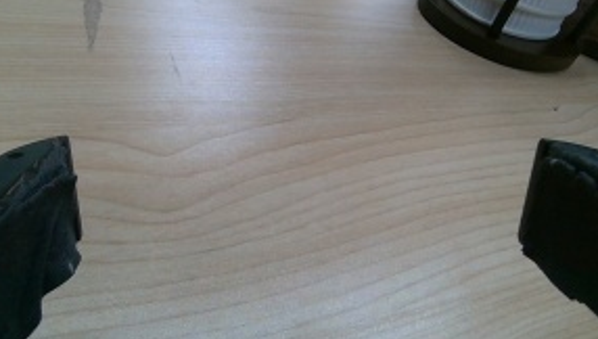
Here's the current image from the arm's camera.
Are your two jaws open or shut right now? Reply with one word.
Open
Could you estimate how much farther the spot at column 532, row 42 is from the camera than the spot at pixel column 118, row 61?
Depth-wise, the spot at column 532, row 42 exceeds the spot at pixel column 118, row 61 by 3.9 inches.
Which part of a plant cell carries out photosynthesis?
The chloroplast
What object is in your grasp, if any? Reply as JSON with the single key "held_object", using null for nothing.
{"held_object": null}
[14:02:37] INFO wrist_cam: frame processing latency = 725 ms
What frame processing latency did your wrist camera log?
725 ms
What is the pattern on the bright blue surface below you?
It's pale wood grain, not blue.
